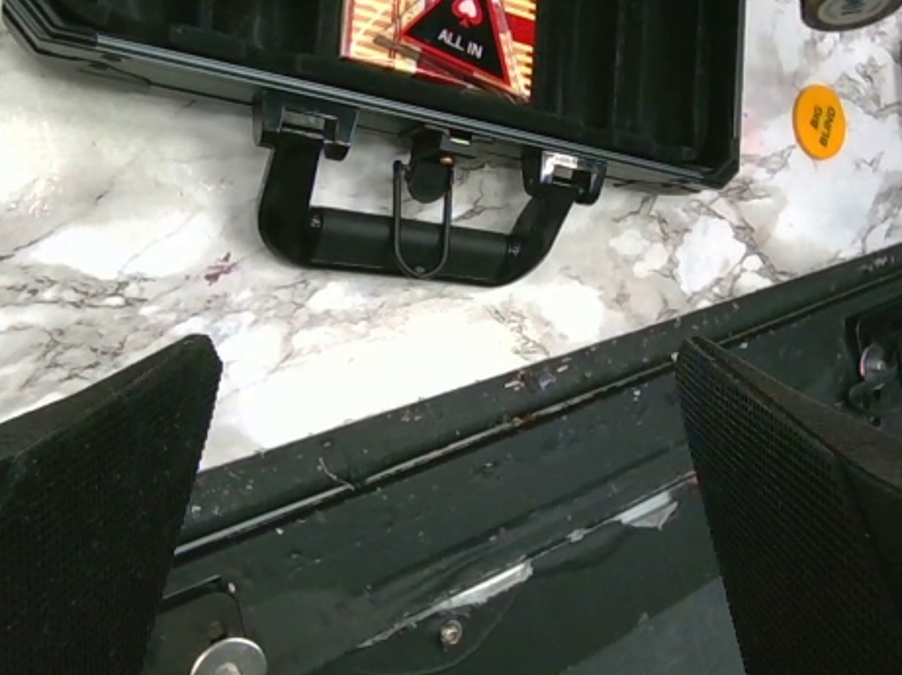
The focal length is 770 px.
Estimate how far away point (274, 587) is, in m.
0.313
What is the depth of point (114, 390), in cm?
11.3
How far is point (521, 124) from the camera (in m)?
0.327
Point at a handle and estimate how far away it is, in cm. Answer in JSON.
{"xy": [323, 237], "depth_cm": 30.8}
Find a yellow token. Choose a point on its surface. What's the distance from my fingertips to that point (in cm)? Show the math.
Where the fingertips would meet: pixel (444, 353), depth ≈ 14.9 cm
Yellow token: pixel (818, 110), depth ≈ 50.1 cm
Ahead = object depth − fingertip depth = 50.1 − 14.9 = 35.2 cm
Right of the fingertips ≈ 22.9 cm
Down from the fingertips ≈ -11.4 cm
Distance = √(ahead² + right² + down²) = √(35.2² + 22.9² + (-11.4)²) = 43.5 cm
